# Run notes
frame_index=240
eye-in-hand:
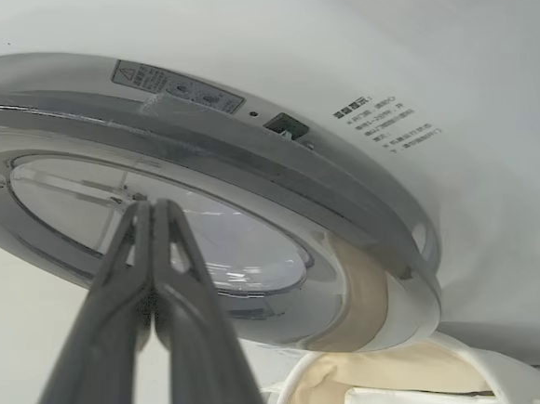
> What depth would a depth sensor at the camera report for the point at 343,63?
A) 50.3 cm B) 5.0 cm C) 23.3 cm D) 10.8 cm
C
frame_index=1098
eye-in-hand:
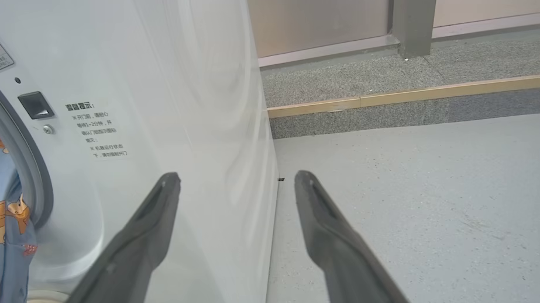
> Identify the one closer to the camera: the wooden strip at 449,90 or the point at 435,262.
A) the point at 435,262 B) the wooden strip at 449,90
A
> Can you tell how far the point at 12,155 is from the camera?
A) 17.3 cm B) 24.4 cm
B
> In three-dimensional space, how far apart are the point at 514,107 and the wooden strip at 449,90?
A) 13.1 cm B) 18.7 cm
B
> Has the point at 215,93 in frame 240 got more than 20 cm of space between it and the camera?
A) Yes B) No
A
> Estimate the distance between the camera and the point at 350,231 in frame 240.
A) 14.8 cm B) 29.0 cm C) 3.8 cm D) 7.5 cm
B
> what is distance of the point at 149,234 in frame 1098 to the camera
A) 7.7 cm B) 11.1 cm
A
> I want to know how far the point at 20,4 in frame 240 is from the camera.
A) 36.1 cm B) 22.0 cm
B
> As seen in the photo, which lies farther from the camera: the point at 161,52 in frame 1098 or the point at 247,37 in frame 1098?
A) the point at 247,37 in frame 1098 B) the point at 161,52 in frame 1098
A
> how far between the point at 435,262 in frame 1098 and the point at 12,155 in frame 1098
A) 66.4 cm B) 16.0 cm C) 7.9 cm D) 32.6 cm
A
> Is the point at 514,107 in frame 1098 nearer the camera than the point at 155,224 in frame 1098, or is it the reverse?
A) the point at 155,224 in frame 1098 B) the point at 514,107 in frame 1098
A
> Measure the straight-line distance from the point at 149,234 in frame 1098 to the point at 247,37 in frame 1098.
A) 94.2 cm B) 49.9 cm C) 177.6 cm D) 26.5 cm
B
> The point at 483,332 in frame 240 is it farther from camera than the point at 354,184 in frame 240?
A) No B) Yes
B
